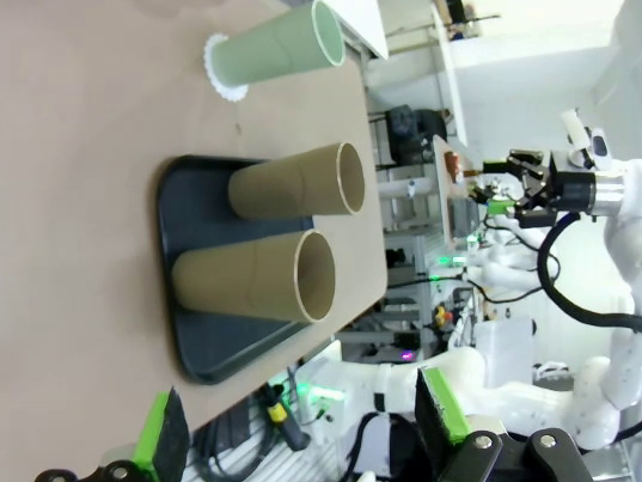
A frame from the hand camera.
Between the white coaster at x=233, y=93 and the green cup at x=299, y=42, the object deeper in the scene is the white coaster.
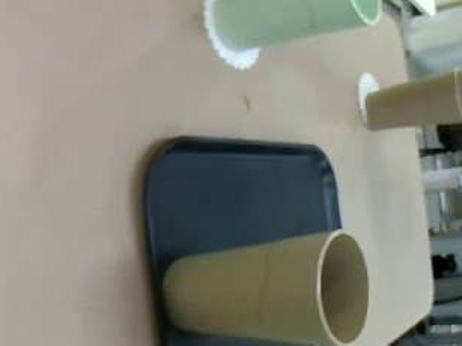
Between the tan cup at x=297, y=291 and the white coaster at x=243, y=59, the object deeper in the scene is the white coaster.
